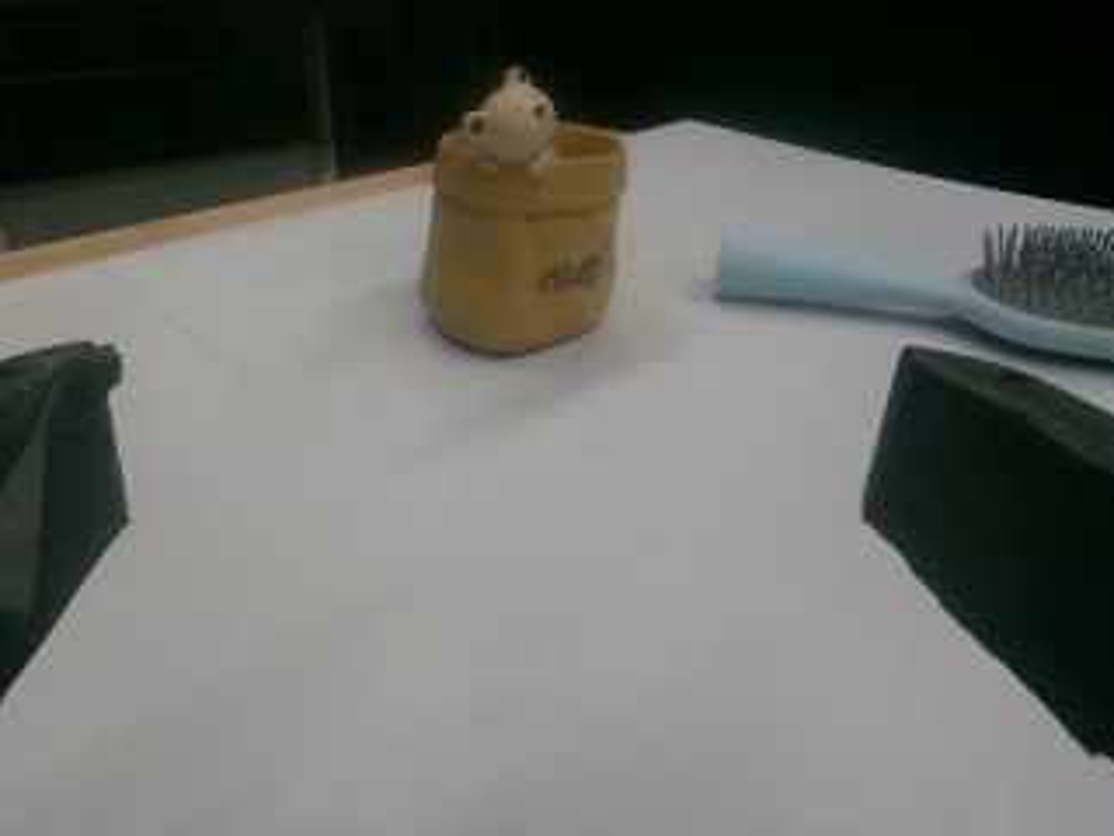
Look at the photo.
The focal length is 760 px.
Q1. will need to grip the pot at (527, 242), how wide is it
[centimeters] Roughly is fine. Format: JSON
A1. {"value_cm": 7}

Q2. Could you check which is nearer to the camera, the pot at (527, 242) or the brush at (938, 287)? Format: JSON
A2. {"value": "pot"}

